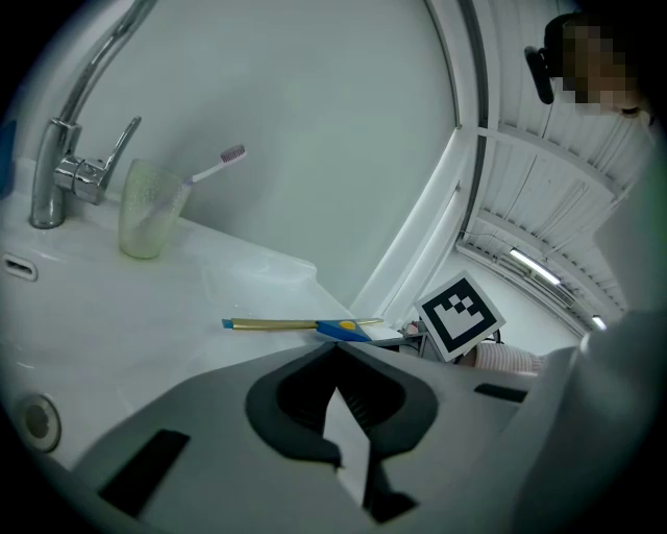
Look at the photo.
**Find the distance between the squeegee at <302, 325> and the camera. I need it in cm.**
20.9 centimetres.

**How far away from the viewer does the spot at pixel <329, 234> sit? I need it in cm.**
62.9 centimetres.

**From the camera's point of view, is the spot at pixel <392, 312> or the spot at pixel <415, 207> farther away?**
The spot at pixel <392, 312>.

